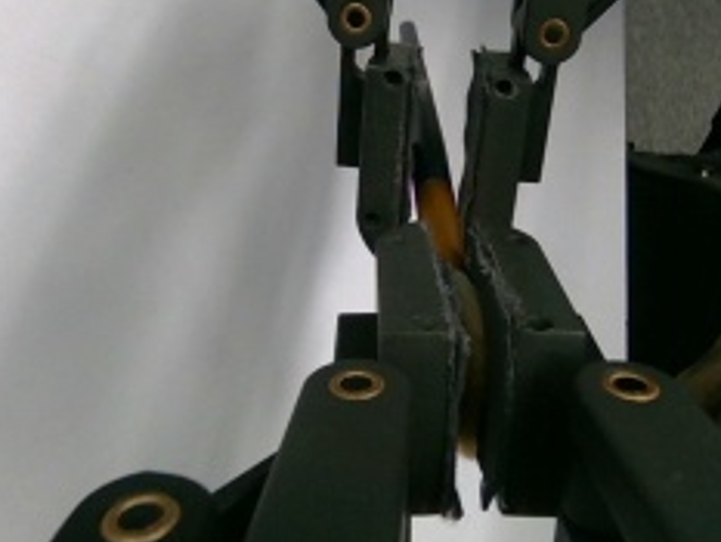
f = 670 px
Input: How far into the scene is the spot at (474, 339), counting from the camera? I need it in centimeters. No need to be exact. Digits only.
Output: 9
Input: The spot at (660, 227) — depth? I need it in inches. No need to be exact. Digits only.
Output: 15
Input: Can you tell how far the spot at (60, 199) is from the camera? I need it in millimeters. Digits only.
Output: 218
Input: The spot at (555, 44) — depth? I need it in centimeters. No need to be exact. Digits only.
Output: 10
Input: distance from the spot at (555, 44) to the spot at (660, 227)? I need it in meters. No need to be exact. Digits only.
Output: 0.30
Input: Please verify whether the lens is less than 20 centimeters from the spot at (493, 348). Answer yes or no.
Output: Yes
